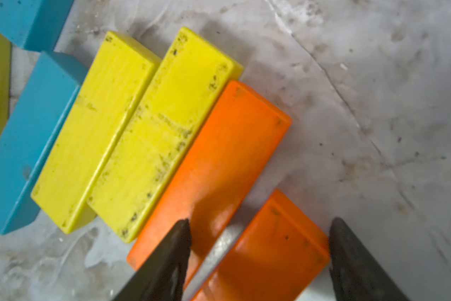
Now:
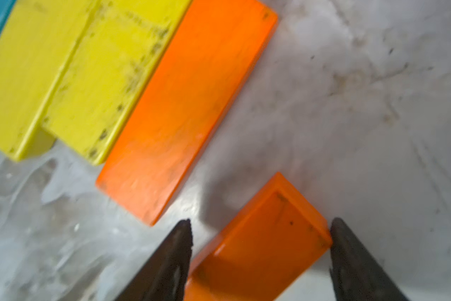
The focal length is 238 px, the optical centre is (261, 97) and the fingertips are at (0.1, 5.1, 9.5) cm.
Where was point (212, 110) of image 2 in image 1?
[229, 203]
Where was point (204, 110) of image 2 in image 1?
[221, 203]
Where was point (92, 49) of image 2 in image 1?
[130, 142]
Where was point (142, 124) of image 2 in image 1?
[167, 211]
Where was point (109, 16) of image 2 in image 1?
[145, 116]
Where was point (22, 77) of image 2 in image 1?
[74, 163]
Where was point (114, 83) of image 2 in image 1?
[146, 173]
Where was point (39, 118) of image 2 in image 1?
[85, 197]
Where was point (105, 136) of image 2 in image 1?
[135, 219]
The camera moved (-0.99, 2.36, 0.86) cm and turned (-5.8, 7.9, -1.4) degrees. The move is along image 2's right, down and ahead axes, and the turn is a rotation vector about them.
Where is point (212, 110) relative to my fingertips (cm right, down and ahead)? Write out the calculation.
In image 1: (229, 203)
Lens distortion: small, but non-square pixels can throw off triangulation
Depth ≈ 8.7 cm
Right of the camera = (x − centre x) × depth ÷ focal length = (212 − 261) × 8.7 ÷ 238 = -1.8 cm
Down from the camera = (y − centre y) × depth ÷ focal length = (110 − 97) × 8.7 ÷ 238 = 0.5 cm
Offset = (right, down, depth) − fingertips = (-1.8, 0.5, 8.7) − (0.1, 5.1, 9.5) = (-1.9, -4.6, -0.8) cm
Between the fingers? no
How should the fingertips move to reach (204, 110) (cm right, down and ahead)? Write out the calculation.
In image 1: (221, 203)
Lens distortion: small, but non-square pixels can throw off triangulation
Depth ≈ 8.7 cm
Right of the camera = (x − centre x) × depth ÷ focal length = (204 − 261) × 8.7 ÷ 238 = -2.1 cm
Down from the camera = (y − centre y) × depth ÷ focal length = (110 − 97) × 8.7 ÷ 238 = 0.5 cm
Offset = (right, down, depth) − fingertips = (-2.1, 0.5, 8.7) − (0.1, 5.1, 9.5) = (-2.2, -4.6, -0.8) cm
Between the fingers? no
